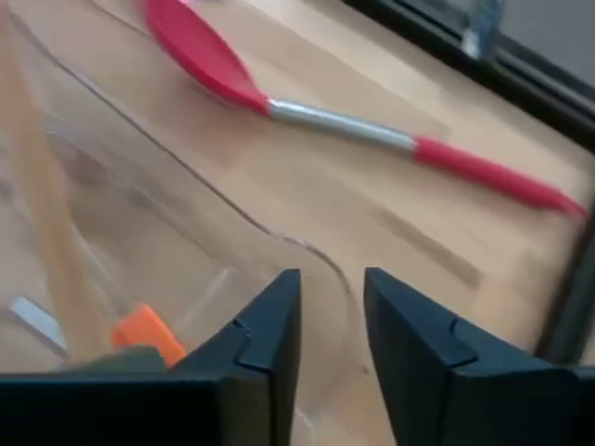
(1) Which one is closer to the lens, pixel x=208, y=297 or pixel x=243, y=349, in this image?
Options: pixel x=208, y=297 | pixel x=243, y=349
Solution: pixel x=243, y=349
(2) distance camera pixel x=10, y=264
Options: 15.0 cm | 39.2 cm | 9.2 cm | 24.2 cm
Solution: 24.2 cm
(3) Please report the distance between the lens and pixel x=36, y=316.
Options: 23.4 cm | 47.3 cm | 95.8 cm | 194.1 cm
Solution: 23.4 cm
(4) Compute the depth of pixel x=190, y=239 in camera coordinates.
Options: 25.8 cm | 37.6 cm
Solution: 25.8 cm
